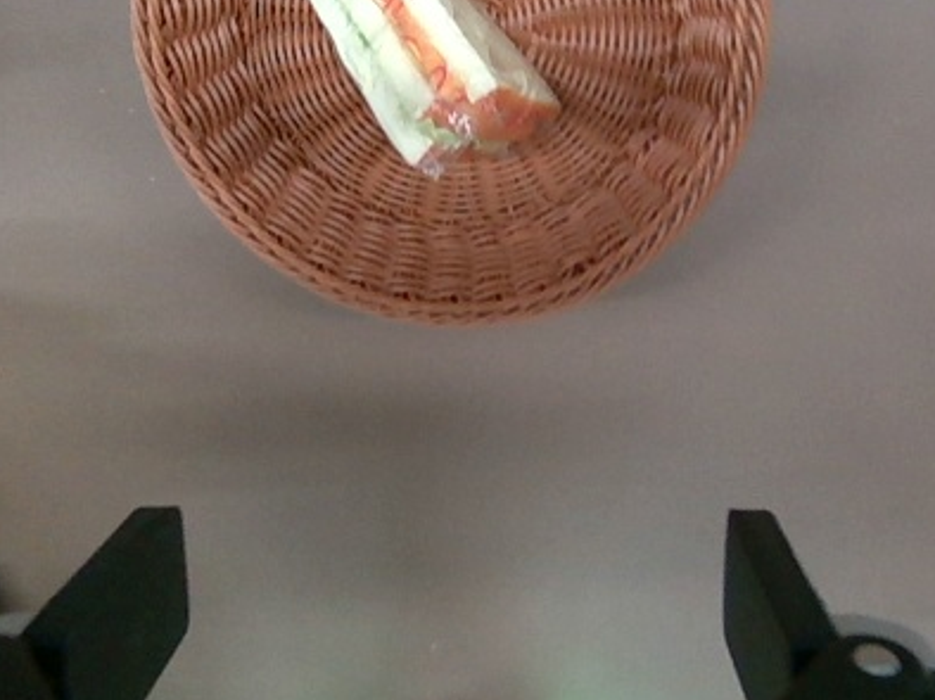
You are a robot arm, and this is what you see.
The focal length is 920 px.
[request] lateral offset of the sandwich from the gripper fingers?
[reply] 1.7 centimetres to the left.
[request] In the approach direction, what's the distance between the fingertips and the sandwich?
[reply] 21.3 centimetres.
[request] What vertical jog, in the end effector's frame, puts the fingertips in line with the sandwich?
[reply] 7.2 centimetres up.
